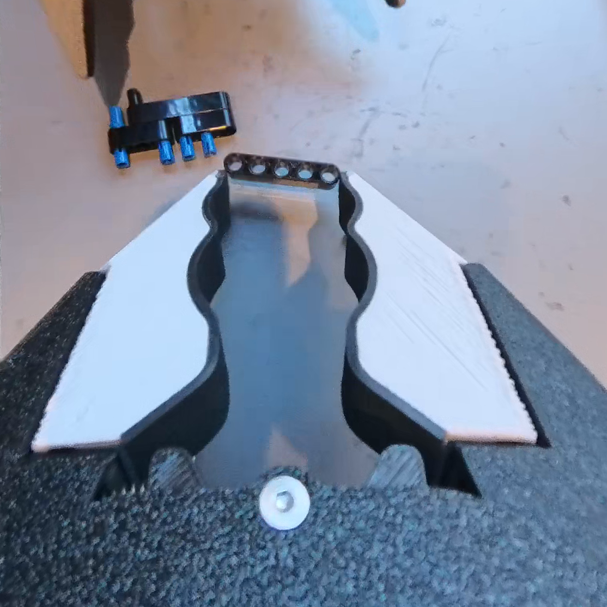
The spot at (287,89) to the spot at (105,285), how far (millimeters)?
Estimated: 120 millimeters.
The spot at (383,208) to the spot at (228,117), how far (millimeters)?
Estimated: 79 millimeters.
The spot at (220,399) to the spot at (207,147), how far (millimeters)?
Estimated: 107 millimeters.
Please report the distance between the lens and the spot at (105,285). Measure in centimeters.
Roughly 8.8 centimeters.
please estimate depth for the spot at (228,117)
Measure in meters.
Depth: 0.155 meters.
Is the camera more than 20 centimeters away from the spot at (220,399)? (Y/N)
N
